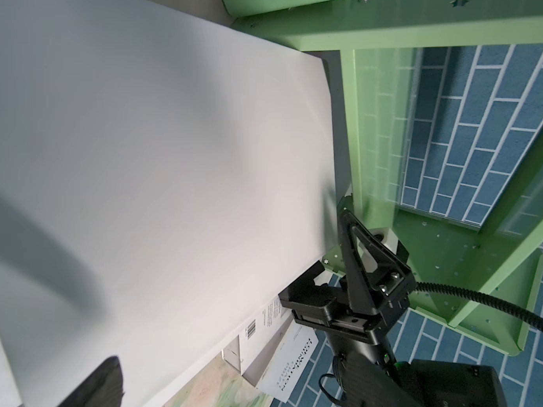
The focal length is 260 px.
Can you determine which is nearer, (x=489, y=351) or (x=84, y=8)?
(x=84, y=8)

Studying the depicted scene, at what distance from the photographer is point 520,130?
0.601 m

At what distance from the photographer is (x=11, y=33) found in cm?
7.6

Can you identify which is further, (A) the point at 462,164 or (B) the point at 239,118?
(A) the point at 462,164

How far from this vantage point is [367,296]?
0.206 meters

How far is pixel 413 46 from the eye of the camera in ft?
0.600

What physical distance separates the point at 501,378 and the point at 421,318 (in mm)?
181

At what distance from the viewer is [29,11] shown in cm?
8.0

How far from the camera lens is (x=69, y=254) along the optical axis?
0.089 m

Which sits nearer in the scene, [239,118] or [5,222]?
[5,222]

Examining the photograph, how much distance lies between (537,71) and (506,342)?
0.420 meters

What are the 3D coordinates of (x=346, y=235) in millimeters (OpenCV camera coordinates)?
(57, 25, 221)

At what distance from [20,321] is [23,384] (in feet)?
0.070

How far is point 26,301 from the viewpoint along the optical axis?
0.078 meters

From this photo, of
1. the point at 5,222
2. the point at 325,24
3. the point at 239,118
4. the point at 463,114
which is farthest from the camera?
the point at 463,114

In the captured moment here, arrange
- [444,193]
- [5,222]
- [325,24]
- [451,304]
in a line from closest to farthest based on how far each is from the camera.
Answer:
[5,222], [325,24], [451,304], [444,193]

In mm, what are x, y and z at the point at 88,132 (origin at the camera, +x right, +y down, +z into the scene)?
(-72, -26, 95)

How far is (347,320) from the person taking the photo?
22.9 centimetres

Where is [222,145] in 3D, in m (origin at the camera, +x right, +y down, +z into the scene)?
(-0.030, -0.031, 0.153)

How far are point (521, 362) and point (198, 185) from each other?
2.966ft

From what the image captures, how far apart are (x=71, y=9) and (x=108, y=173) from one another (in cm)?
5.7

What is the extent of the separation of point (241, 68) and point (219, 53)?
0.019 meters

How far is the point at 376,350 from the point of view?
0.236 meters
